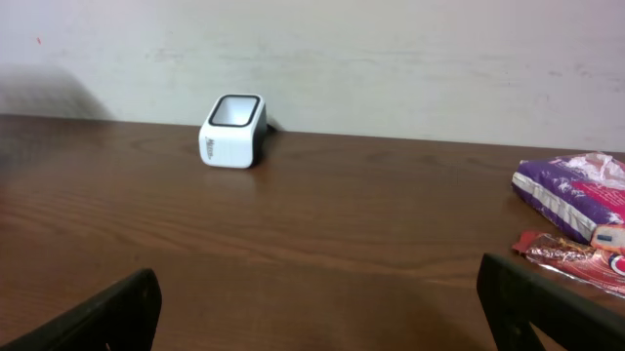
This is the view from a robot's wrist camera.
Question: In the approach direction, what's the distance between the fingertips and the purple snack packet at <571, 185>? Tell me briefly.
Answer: Approx. 251 mm.

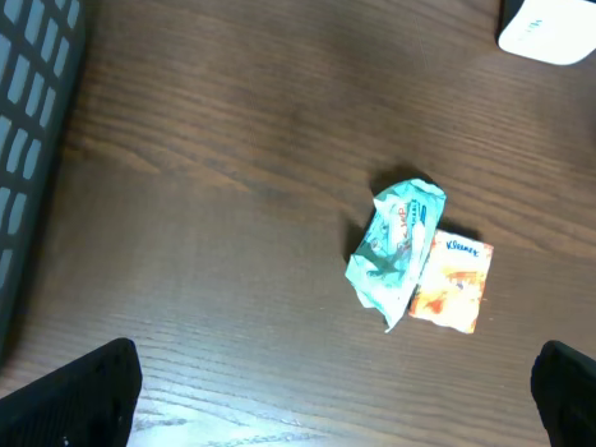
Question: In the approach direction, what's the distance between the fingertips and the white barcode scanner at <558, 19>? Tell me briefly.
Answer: Approx. 326 mm.

